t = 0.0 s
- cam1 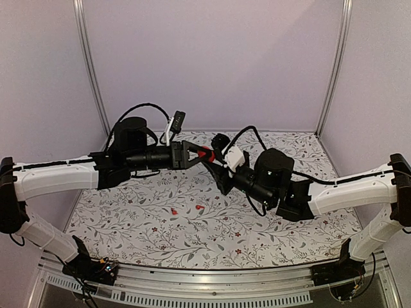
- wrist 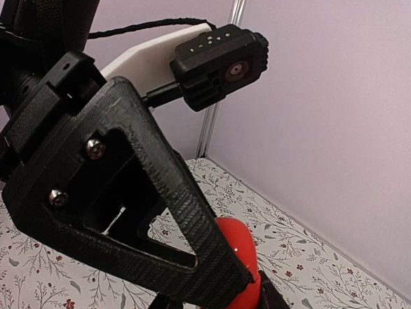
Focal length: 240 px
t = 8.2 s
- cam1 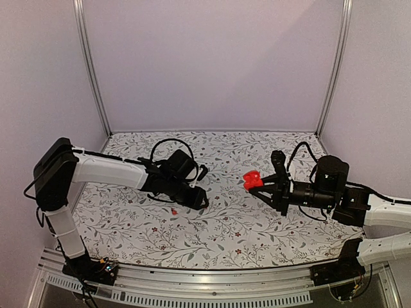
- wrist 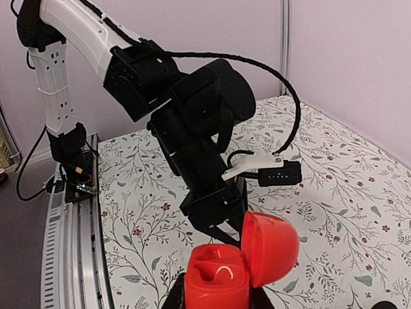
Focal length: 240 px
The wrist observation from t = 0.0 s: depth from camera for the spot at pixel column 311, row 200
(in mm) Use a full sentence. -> Seen from the camera, the spot at pixel column 311, row 200 lies at a depth of 606 mm.
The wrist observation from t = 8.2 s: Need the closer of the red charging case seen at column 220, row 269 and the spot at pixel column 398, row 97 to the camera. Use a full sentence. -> Between the red charging case seen at column 220, row 269 and the spot at pixel column 398, row 97, the one that comes first in depth is the red charging case seen at column 220, row 269.
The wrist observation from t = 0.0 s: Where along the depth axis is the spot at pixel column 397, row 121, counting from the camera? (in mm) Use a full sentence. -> The spot at pixel column 397, row 121 has a depth from the camera of 415 mm.
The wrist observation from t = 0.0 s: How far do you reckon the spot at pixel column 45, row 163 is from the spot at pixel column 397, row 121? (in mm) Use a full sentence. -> Going straight from the spot at pixel column 45, row 163 to the spot at pixel column 397, row 121 covers 603 mm.
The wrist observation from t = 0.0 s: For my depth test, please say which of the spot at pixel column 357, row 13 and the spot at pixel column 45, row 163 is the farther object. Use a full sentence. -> Measured from the camera, the farther of the spot at pixel column 357, row 13 and the spot at pixel column 45, row 163 is the spot at pixel column 357, row 13.
